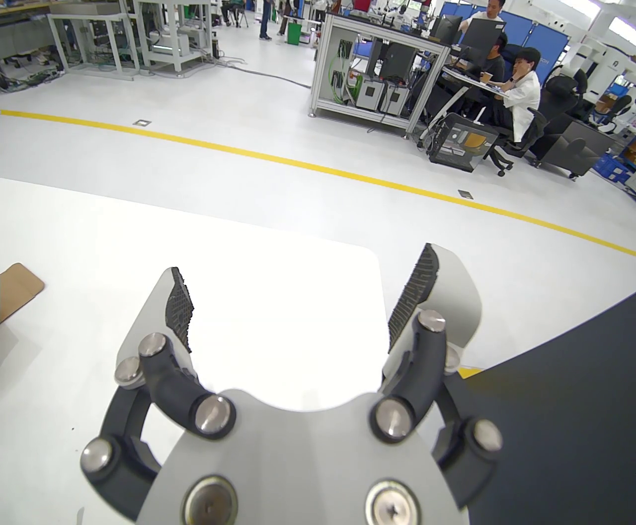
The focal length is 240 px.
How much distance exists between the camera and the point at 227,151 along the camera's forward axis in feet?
6.177

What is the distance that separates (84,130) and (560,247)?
4050 mm

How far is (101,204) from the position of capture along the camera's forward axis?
428 millimetres

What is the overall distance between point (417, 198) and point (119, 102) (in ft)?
9.720

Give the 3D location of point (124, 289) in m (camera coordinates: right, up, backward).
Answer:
(-0.254, -0.048, -0.331)

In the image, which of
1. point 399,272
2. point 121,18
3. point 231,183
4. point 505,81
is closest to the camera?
point 399,272

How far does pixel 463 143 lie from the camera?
7.510 ft

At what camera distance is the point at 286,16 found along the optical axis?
17.578 feet

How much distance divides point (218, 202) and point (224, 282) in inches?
48.86

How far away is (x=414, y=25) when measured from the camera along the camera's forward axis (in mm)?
2360

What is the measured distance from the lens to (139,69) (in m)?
2.845

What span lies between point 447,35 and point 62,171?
147.42 inches

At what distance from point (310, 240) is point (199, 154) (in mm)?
1743

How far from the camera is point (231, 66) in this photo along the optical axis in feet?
11.533

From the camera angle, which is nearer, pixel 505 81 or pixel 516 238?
pixel 516 238

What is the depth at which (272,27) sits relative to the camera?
5.862 m

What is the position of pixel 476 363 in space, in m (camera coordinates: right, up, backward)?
(0.797, -0.502, -1.060)

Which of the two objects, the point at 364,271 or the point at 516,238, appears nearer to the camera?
the point at 364,271

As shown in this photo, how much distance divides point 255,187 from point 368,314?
1.450 metres

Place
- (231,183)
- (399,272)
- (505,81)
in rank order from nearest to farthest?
(399,272) → (231,183) → (505,81)

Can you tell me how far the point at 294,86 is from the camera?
3314 millimetres

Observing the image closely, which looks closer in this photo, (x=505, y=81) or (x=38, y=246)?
(x=38, y=246)

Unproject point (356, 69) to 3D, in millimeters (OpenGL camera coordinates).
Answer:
(562, 2064, -2548)
